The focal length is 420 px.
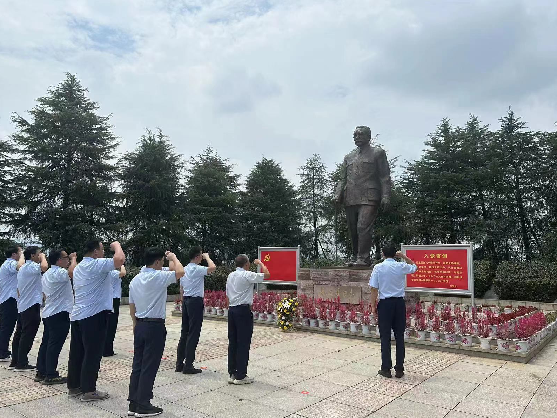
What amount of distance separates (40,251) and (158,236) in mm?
14808

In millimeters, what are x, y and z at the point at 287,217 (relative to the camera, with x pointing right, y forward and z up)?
(615, 27823, -585)

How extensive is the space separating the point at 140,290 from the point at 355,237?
6.92m

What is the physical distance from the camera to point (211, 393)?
181 inches

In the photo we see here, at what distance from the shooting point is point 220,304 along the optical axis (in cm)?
1084

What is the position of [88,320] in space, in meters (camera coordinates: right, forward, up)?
(-1.95, 4.28, -1.15)

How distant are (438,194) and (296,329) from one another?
1634 cm

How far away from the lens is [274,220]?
2705cm

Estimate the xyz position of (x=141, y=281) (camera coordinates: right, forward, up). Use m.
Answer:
(-1.32, 4.02, -0.70)

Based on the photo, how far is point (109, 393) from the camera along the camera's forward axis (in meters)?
4.59

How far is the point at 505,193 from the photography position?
22354 millimetres

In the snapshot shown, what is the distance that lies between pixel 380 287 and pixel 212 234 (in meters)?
20.4

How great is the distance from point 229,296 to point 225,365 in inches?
57.9

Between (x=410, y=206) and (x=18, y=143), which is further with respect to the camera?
(x=410, y=206)

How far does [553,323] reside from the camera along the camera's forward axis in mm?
8559

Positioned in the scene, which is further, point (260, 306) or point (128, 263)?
point (128, 263)

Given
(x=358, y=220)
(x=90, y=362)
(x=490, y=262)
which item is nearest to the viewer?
(x=90, y=362)

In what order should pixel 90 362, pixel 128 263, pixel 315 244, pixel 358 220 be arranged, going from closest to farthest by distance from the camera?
pixel 90 362
pixel 358 220
pixel 128 263
pixel 315 244

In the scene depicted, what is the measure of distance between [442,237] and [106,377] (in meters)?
20.2

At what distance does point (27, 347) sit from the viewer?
562 centimetres

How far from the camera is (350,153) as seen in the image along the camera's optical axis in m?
10.4

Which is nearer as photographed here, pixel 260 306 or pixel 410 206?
pixel 260 306

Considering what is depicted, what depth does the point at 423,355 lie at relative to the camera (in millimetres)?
6651
